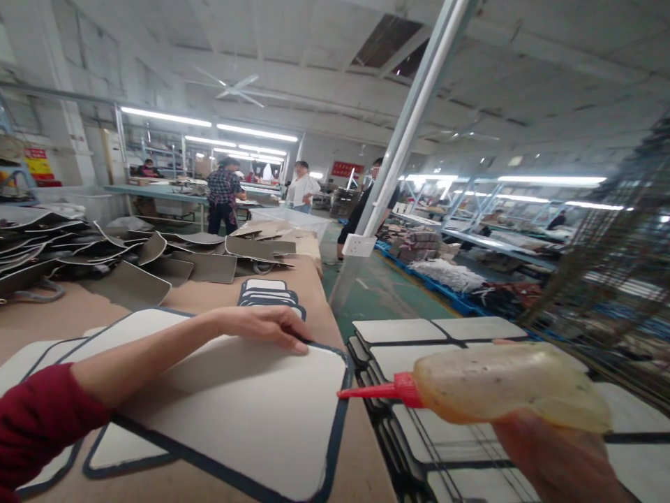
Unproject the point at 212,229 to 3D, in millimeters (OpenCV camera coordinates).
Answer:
(-1867, -463, 3103)

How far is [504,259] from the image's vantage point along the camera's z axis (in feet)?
13.77

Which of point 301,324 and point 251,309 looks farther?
point 301,324

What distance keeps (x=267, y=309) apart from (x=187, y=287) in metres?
0.75

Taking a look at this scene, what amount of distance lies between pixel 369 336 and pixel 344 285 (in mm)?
240

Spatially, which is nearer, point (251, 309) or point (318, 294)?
point (251, 309)

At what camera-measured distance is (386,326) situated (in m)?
0.85

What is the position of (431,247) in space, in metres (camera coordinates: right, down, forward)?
(1.318, -0.078, 3.347)

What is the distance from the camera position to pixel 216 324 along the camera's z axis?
20.3 centimetres

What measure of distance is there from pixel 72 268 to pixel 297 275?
0.87m

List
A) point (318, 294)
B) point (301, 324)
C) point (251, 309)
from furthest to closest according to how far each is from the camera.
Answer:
point (318, 294) → point (301, 324) → point (251, 309)

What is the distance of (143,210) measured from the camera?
323.1 cm

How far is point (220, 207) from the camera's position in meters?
2.70

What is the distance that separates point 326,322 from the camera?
760 mm

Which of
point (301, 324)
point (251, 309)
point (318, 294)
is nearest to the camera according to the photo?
point (251, 309)

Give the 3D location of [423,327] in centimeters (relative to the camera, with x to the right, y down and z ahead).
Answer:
(33.0, 38.4, 89.9)

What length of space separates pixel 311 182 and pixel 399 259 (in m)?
2.08

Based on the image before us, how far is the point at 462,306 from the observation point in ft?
8.59

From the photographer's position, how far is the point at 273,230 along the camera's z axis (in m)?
1.58

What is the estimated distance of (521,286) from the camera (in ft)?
8.38

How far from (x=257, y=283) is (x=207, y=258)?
296mm

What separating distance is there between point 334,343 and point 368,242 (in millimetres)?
428
